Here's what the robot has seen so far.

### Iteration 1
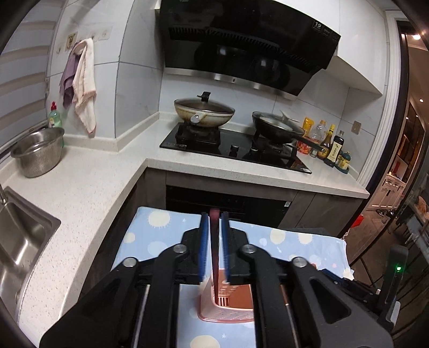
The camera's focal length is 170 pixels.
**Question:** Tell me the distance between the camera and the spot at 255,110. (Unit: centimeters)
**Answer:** 106.6

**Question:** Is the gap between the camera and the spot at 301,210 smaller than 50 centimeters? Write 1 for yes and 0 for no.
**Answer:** 0


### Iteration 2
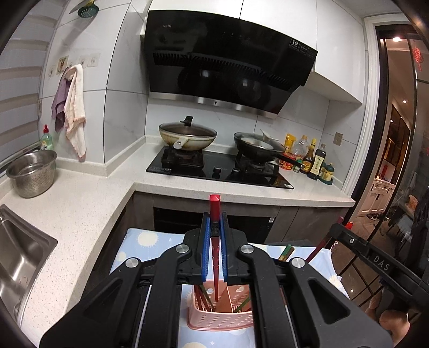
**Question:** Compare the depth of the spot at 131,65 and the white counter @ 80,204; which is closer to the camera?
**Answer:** white counter @ 80,204

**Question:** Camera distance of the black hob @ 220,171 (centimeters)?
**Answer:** 80.0

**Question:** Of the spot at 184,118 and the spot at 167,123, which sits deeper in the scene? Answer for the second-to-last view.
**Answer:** spot at 167,123

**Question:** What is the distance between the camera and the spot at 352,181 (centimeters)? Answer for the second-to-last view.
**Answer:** 82.7

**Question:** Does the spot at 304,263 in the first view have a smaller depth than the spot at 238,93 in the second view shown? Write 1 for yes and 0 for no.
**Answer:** 1

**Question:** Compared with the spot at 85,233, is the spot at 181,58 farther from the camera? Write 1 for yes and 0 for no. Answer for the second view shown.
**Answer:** 1

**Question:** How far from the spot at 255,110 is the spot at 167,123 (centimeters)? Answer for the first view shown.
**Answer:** 60.1

